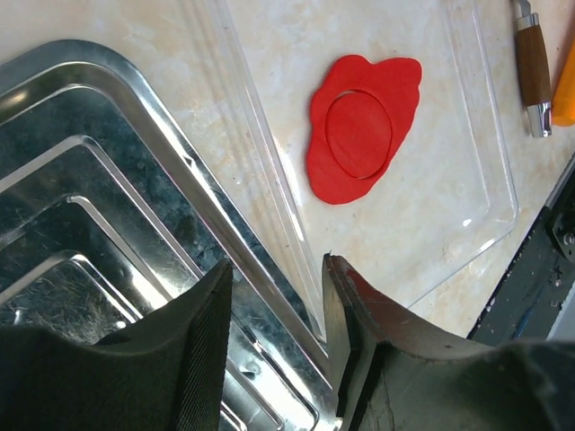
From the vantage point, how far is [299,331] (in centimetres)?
28.5

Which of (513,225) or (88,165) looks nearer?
(88,165)

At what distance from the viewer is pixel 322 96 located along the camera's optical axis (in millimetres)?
281

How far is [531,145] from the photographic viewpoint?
1.420 ft

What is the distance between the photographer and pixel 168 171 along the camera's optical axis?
23.1 cm

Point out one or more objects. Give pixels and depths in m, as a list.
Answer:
- dough [384,76]: 0.310 m
- round dumpling wrapper [358,135]: 0.298 m

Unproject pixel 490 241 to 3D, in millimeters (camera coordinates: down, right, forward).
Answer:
(28, 212, 404)

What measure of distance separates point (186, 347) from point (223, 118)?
20.0 cm

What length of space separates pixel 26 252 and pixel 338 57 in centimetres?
23.9

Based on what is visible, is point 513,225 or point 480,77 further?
point 513,225

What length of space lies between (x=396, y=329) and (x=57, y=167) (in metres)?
0.192

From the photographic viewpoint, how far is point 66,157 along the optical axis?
0.203 m

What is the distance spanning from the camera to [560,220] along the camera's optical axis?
45.8 cm

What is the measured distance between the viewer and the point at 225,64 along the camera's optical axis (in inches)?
9.67

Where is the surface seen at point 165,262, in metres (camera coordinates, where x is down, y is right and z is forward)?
(0.028, -0.074, 0.233)

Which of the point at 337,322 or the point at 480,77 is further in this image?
the point at 480,77

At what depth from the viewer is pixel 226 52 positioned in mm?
246

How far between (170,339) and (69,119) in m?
0.176
